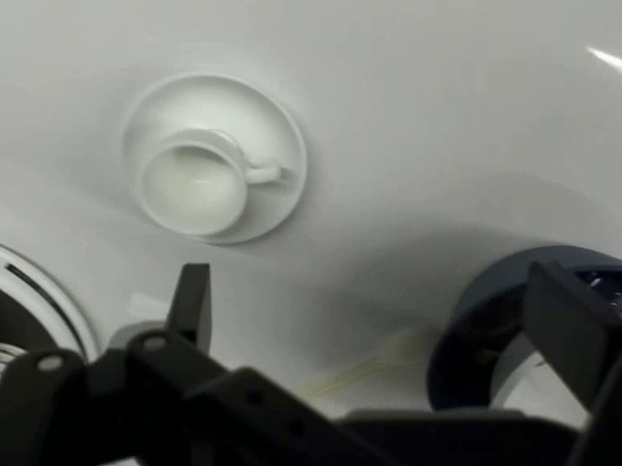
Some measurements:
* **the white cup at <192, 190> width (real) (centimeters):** 7.0
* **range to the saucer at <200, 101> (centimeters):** 37.2
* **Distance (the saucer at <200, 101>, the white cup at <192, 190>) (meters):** 0.057
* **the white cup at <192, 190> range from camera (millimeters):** 373
